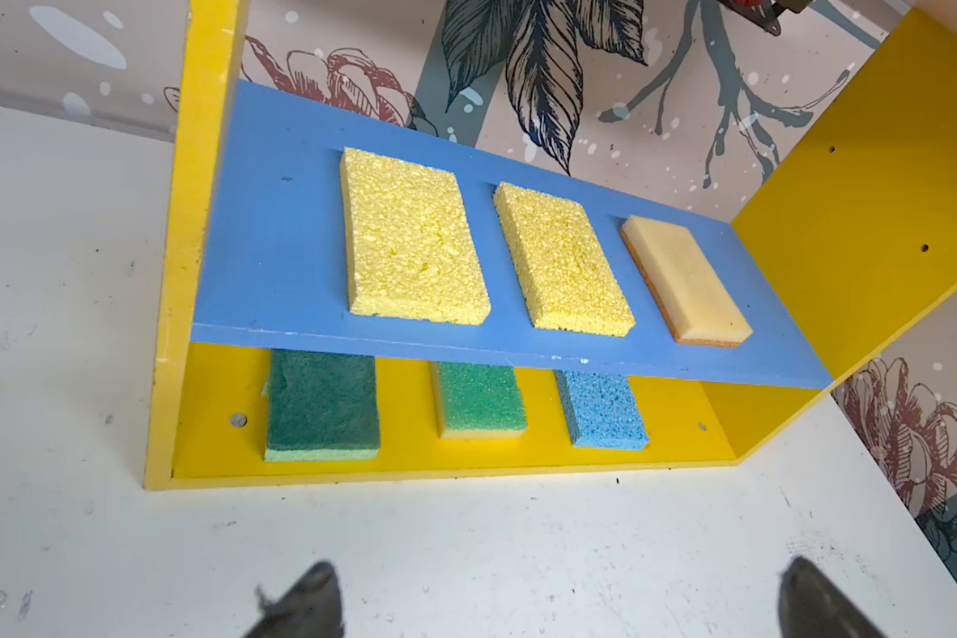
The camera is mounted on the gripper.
fingertips to the blue board @ (277, 280) - 23 cm
finger-to-blue sponge @ (595, 395) gap - 42 cm
